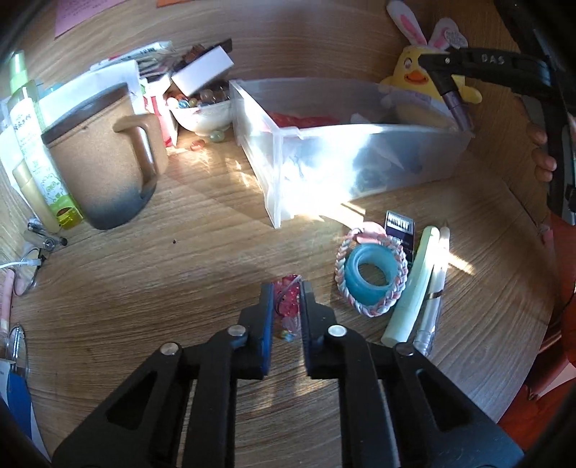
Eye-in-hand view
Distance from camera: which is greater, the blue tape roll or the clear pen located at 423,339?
The blue tape roll
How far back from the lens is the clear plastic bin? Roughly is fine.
138 mm
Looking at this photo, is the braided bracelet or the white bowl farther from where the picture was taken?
The white bowl
